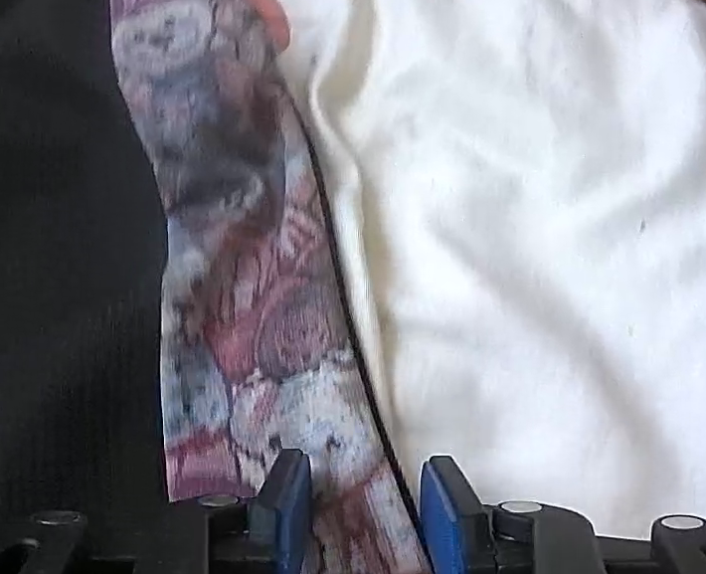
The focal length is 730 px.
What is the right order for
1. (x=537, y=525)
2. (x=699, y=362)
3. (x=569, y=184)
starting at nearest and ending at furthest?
(x=537, y=525) < (x=699, y=362) < (x=569, y=184)

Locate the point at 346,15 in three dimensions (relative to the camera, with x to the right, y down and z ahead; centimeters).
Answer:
(-0.3, -10.0, 26.1)

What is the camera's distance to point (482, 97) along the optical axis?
231mm

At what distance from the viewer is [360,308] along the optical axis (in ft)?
0.63

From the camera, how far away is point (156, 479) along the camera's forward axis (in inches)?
6.48

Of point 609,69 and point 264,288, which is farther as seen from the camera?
point 609,69

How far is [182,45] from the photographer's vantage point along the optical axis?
0.21 metres

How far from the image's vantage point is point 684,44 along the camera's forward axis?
0.732ft

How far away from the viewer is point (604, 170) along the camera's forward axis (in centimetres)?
21.1

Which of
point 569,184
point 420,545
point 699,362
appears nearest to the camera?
point 420,545

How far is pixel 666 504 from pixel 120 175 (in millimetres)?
167

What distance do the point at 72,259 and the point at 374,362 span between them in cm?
8.4

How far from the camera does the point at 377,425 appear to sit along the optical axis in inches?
6.71

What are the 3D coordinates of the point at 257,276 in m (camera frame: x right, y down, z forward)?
(-0.024, -0.003, 0.185)

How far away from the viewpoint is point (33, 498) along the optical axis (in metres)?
0.15

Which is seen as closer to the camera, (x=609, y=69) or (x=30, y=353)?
(x=30, y=353)

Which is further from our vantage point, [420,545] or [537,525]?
[420,545]

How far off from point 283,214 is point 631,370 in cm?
10.0

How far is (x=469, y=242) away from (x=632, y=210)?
49 mm

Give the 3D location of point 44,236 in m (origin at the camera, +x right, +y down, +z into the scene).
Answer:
(-0.084, -0.014, 0.190)

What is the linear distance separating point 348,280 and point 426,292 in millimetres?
21

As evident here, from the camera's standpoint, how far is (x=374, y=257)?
205mm

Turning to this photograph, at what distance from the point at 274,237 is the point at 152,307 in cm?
3.6
